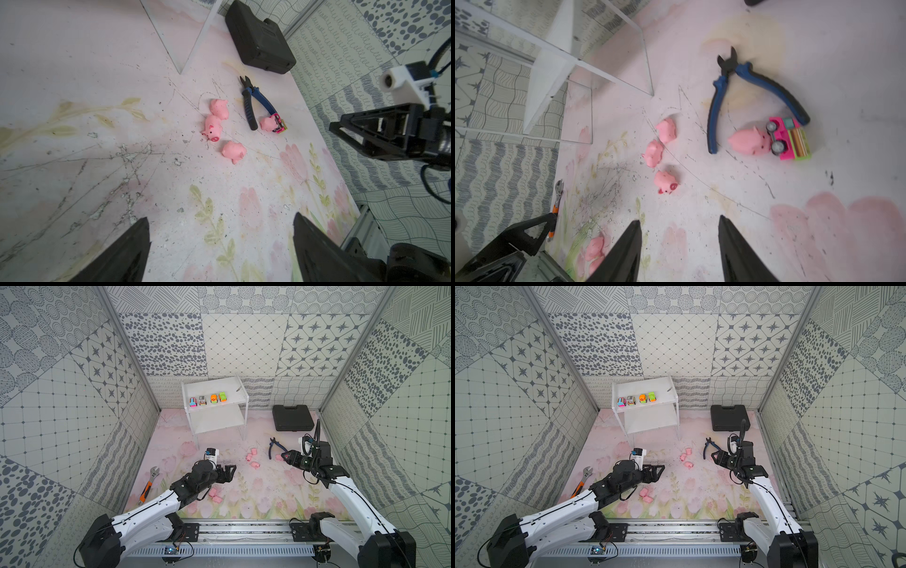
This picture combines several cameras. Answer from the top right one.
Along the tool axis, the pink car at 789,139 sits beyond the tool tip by 8.7 cm.
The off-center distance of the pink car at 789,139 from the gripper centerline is 11.7 cm to the right.
